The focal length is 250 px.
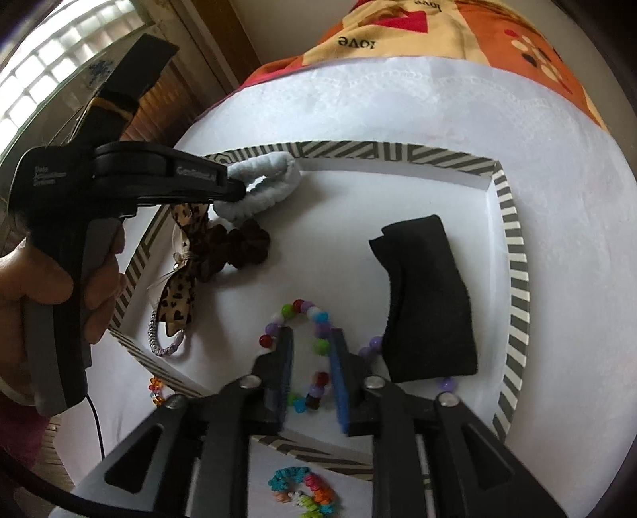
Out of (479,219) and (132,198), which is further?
(479,219)

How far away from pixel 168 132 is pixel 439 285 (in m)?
0.60

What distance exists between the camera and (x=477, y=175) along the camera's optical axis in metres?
0.16

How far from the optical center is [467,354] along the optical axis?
9.6 centimetres

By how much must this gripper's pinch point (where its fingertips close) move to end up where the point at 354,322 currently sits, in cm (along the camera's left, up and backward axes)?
(-2.9, 0.4, -2.6)

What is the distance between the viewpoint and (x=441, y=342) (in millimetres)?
101

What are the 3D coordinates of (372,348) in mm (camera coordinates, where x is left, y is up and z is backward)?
(-39, -46, -140)

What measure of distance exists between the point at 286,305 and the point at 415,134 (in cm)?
19.6

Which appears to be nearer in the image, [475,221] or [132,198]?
[132,198]

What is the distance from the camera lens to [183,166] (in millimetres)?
96

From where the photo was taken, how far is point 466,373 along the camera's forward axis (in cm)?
10.0

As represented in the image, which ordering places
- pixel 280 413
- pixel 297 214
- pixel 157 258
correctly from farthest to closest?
pixel 157 258, pixel 297 214, pixel 280 413

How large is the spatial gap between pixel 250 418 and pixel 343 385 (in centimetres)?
3.5

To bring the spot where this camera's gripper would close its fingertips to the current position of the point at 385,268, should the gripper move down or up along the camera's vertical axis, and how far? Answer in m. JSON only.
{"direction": "up", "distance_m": 0.039}

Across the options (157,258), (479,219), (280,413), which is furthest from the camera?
(157,258)

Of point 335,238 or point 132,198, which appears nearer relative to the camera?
point 132,198

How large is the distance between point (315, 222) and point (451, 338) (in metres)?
0.14

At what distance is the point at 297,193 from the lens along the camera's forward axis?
0.22 m

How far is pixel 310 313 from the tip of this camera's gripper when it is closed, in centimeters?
3.4

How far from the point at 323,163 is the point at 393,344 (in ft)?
0.58

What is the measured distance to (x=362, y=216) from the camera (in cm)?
18.9

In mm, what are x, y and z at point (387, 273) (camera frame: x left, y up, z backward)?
(-55, -1, -163)

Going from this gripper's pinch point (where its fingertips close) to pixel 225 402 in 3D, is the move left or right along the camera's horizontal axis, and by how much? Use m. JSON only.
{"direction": "left", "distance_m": 0.027}

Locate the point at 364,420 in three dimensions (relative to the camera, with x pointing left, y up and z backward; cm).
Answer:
(-1.8, -4.7, -6.6)

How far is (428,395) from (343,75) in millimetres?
337

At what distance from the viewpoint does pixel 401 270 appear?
0.440ft

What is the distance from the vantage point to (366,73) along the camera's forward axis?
0.705 feet
